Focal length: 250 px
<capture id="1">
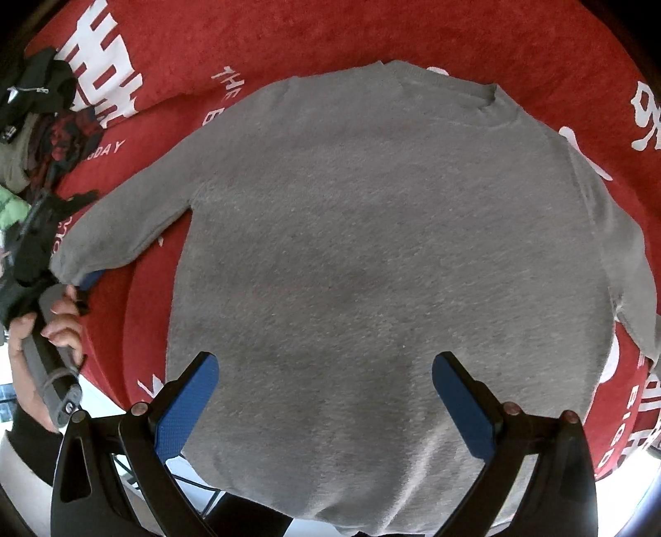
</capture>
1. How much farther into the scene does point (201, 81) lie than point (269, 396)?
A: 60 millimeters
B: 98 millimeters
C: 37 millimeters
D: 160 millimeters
A
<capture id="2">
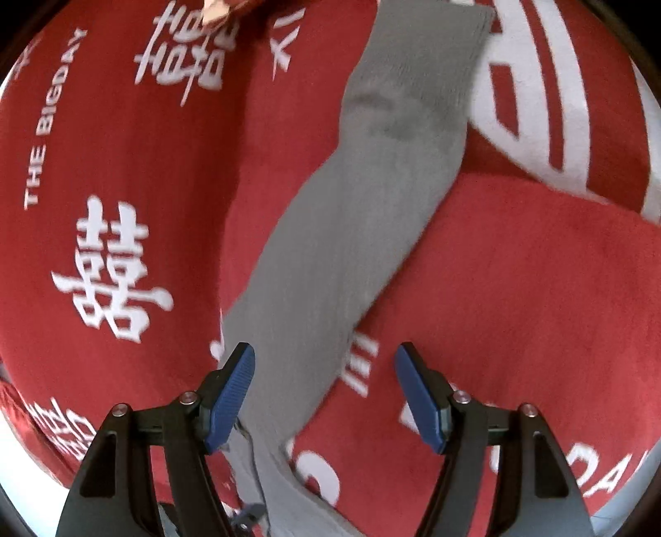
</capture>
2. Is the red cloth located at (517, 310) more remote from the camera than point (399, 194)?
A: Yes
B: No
B
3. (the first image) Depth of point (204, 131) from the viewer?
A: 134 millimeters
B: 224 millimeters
B
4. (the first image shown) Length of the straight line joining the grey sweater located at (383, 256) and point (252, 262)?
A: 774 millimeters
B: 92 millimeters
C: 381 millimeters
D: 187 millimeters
B
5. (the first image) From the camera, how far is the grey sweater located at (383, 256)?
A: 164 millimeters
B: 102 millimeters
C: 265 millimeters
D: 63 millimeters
A
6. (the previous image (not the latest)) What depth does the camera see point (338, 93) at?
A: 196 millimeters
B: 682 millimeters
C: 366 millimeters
A
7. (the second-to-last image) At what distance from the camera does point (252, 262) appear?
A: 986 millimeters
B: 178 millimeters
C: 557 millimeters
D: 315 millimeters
B
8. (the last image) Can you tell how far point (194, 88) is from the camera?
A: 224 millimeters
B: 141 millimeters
A
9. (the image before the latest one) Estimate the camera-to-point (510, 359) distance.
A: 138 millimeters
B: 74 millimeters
A
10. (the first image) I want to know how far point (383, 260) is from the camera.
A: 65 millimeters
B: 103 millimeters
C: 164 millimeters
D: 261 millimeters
C
